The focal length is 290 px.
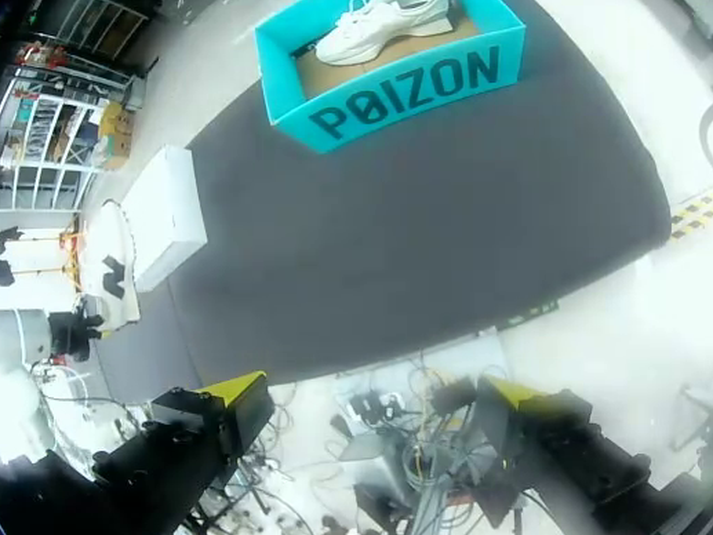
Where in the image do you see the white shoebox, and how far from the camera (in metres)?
(171, 215), 0.583 metres

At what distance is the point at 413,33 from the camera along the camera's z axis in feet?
1.41

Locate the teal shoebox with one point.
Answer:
(399,55)

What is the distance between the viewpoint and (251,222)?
608mm

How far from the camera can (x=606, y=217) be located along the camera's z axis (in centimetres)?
34.8

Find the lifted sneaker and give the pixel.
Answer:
[106, 264]

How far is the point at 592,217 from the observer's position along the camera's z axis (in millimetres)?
359

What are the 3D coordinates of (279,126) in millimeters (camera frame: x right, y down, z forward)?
(-122, -217, 402)

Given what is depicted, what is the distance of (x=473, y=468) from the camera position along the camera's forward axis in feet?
2.77

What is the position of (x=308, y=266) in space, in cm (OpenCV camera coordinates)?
(-9.3, -0.2, 55.7)

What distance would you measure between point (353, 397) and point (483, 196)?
108.3cm

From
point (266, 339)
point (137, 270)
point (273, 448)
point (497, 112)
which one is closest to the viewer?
point (497, 112)

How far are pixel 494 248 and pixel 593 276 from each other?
0.19m

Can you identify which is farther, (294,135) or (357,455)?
(357,455)

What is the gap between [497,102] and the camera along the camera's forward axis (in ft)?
1.33

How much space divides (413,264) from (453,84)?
0.31 m

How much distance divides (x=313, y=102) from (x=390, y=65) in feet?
0.40

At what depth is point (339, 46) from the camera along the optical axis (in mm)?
449

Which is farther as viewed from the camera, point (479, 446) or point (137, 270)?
point (479, 446)

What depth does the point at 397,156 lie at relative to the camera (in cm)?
48.1
